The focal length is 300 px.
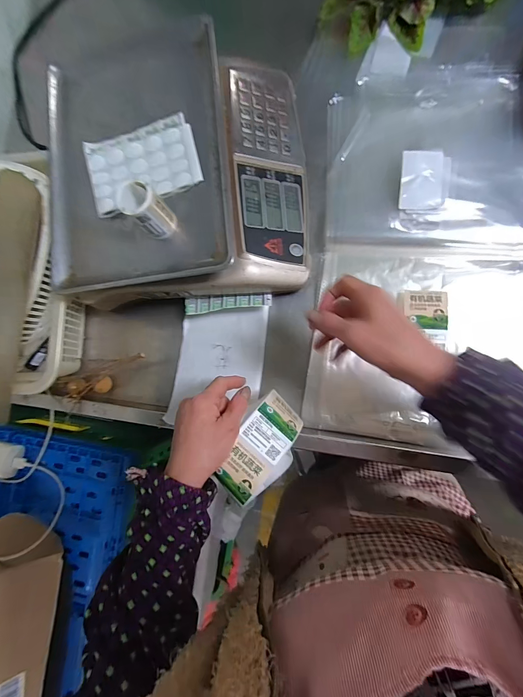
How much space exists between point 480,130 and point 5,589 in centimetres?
87.1

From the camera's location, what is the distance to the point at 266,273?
413 millimetres

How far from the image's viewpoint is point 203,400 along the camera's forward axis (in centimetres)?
32.2

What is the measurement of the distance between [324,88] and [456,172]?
0.808ft

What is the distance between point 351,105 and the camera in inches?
18.61

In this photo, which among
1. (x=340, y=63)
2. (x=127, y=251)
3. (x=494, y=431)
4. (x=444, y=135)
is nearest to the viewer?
(x=494, y=431)

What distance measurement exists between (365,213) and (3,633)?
28.65 inches

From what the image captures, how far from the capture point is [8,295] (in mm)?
353

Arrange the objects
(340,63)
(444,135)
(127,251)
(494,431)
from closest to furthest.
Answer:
1. (494,431)
2. (127,251)
3. (444,135)
4. (340,63)

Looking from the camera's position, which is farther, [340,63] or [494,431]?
[340,63]

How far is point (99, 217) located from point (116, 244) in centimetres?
4.4

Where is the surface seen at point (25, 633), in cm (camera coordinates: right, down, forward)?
(-30.4, 36.9, 39.2)

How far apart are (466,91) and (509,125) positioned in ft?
0.255

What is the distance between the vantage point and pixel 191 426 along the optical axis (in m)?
0.313

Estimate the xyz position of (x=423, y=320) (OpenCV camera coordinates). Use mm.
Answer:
(218, -37, 407)

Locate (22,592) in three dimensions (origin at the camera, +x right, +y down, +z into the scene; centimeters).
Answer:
(-30.4, 31.1, 38.7)

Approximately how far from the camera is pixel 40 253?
435 millimetres

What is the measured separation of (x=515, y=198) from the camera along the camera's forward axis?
1.362 feet

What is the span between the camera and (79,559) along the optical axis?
0.434m

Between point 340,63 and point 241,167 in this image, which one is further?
point 340,63

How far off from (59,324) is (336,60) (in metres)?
0.582

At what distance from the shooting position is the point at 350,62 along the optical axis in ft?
1.570

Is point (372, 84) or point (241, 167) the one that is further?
point (372, 84)
